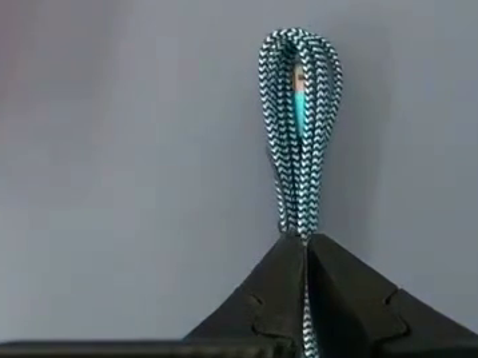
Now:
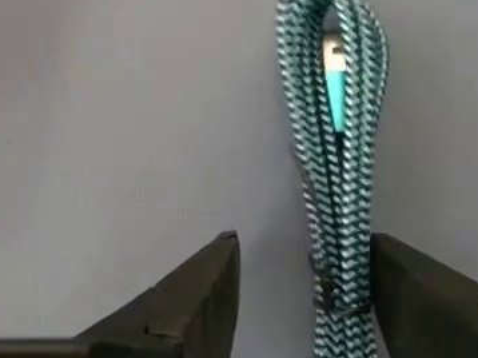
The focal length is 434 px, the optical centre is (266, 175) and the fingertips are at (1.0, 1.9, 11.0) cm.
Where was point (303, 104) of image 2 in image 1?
[275, 120]
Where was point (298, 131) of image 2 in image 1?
[271, 139]
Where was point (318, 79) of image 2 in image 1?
[288, 100]
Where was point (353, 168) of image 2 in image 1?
[307, 166]
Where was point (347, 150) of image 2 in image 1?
[304, 153]
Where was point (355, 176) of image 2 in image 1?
[308, 171]
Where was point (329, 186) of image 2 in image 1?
[291, 176]
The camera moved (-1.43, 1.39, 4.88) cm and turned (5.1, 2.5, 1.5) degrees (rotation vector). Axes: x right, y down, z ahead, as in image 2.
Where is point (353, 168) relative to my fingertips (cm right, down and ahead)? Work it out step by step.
In image 1: (307, 166)
Lens distortion: small
Without the rotation = (307, 166) rotated by (-5.1, -2.5, -1.5) degrees = (288, 204)
Shift in x = 288 − 353 = -65 px
Pixels from centre = 288 − 266 = 22 px
Depth = (focal length × move right − pixels from centre × move ahead) ÷ shift = (434 × (-1.43) − 22 × 4.88) ÷ (-65) = (-620.62 − 107.36) ÷ (-65) = -727.98 ÷ (-65) = 11.2 cm
Right of the camera = (x − centre x) × depth ÷ focal length = (353 − 266) × 11.2 ÷ 434 = 2.2 cm
Down from the camera = (y − centre y) × depth ÷ focal length = (168 − 175) × 11.2 ÷ 434 = -0.2 cm
From the fingertips = (right, down, depth) − fingertips = (2.2, -0.2, 11.2) − (1.0, 1.9, 11.0) = (1.2, -2.1, 0.2) cm
Would closing now pinch that exact spot? no
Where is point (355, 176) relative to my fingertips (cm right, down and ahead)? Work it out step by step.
In image 1: (308, 171)
Lens distortion: small
Without the rotation = (308, 171) rotated by (-5.1, -2.5, -1.5) degrees = (289, 209)
Shift in x = 289 − 355 = -66 px
Pixels from centre = 289 − 266 = 23 px
Depth = (focal length × move right − pixels from centre × move ahead) ÷ shift = (434 × (-1.43) − 23 × 4.88) ÷ (-66) = (-620.62 − 112.24) ÷ (-66) = -732.86 ÷ (-66) = 11.1 cm
Right of the camera = (x − centre x) × depth ÷ focal length = (355 − 266) × 11.1 ÷ 434 = 2.3 cm
Down from the camera = (y − centre y) × depth ÷ focal length = (176 − 175) × 11.1 ÷ 434 = 0.0 cm
From the fingertips = (right, down, depth) − fingertips = (2.3, 0.0, 11.1) − (1.0, 1.9, 11.0) = (1.3, -1.9, 0.1) cm
Would closing now pinch that exact spot? maybe
